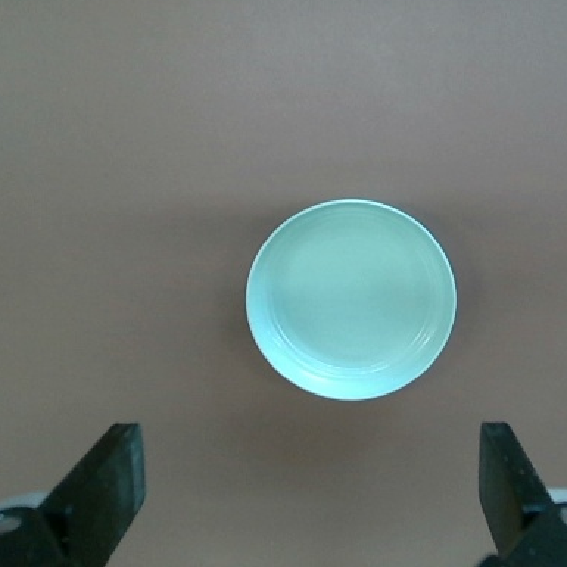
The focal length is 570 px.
Q: Before I do anything, I need to know how wide the plate is.
Options: 7.8 inches | 1.2 inches | 4.2 inches | 2.2 inches
A: 7.8 inches
Q: how far away is the plate from the camera in this shot
Options: 21.9 inches | 31.3 inches | 44.8 inches
A: 21.9 inches
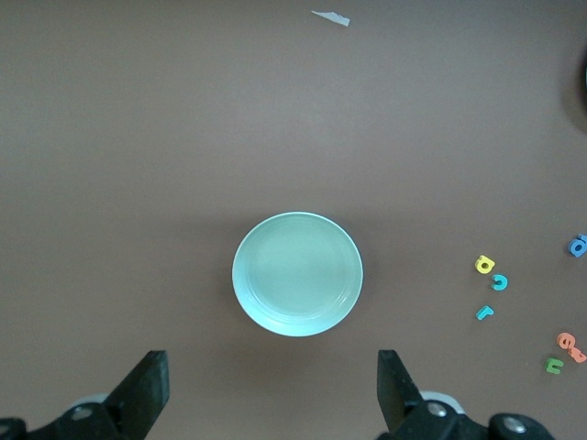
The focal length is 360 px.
Q: how far away is the plate from the camera in this shot
Options: 22.0 inches | 42.2 inches | 11.5 inches
A: 22.0 inches
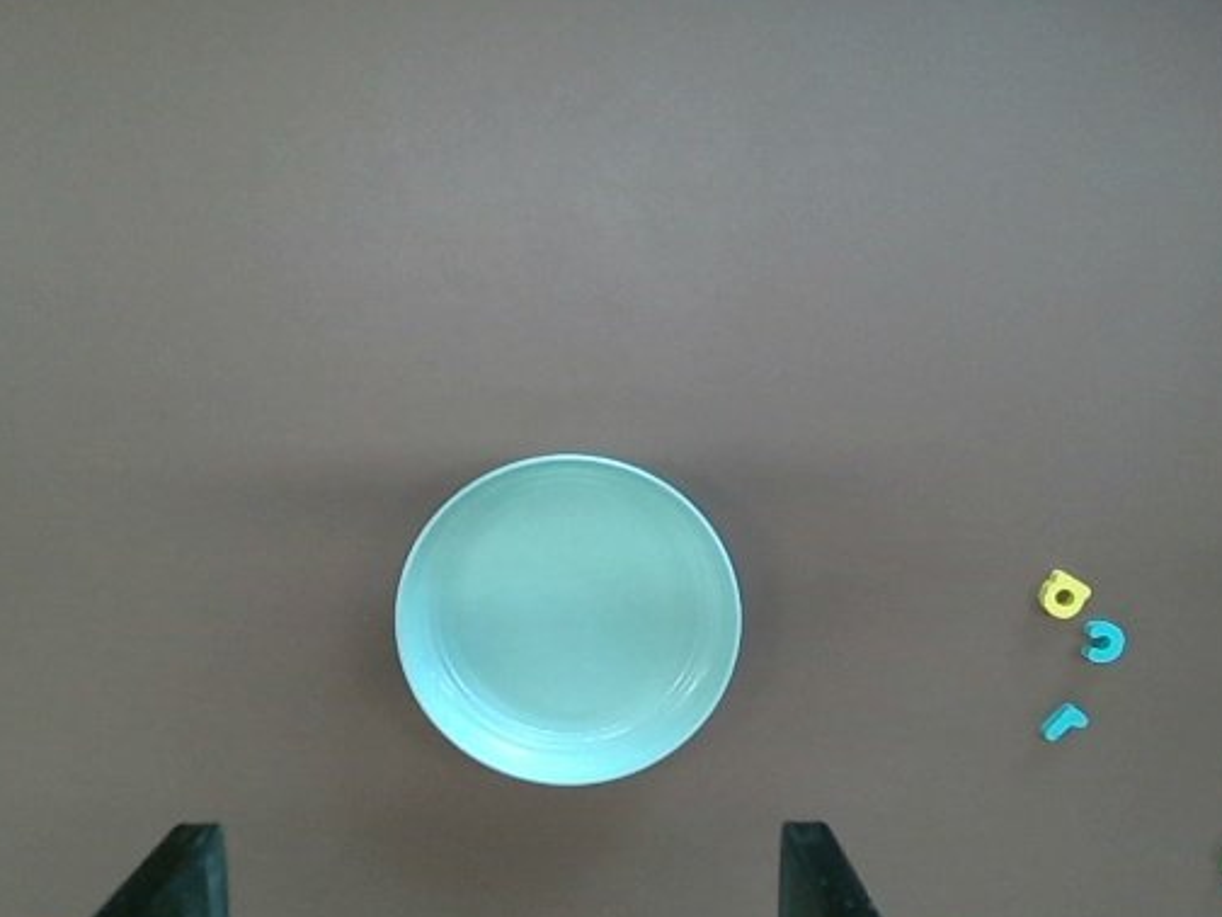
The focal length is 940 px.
Q: how far away is the plate from the camera in this shot
Options: 5.0 inches | 21.9 inches | 2.4 inches | 10.5 inches
A: 21.9 inches
